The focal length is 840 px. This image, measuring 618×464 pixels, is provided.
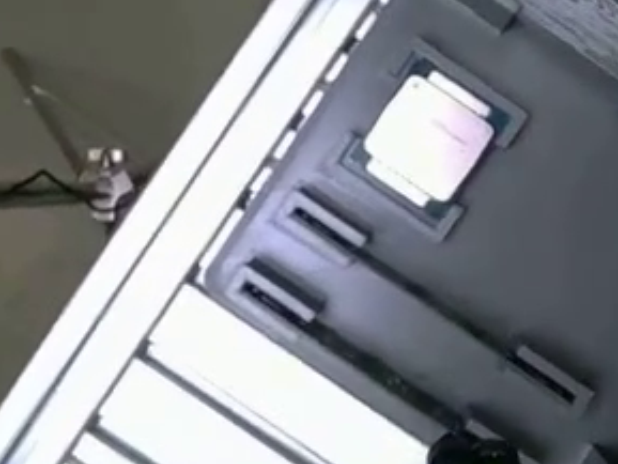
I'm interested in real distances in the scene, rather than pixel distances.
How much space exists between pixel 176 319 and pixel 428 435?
11.9 centimetres

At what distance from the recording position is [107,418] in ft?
1.237

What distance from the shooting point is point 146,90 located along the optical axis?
1.237 meters

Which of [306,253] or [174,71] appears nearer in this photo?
[306,253]

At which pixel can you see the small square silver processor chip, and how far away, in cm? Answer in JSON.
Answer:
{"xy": [433, 133], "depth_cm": 33.5}

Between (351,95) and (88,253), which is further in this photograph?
(88,253)

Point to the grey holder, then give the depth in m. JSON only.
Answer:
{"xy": [597, 249], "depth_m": 0.342}

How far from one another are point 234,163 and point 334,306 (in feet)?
0.245

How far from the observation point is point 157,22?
1.235 meters

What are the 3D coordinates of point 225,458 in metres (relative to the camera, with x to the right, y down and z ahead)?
(-0.035, 0.098, 0.370)

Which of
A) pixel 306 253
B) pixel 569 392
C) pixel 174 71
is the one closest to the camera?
pixel 569 392

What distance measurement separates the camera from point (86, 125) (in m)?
1.245

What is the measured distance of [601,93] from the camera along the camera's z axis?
340mm

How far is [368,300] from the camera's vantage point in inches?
13.87

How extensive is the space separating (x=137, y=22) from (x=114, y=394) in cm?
95.2

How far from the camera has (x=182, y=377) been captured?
0.374 m

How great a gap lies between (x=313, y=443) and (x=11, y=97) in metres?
1.031

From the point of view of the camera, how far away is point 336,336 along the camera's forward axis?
1.150 feet

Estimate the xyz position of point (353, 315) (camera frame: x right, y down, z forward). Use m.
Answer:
(0.019, 0.035, 0.353)
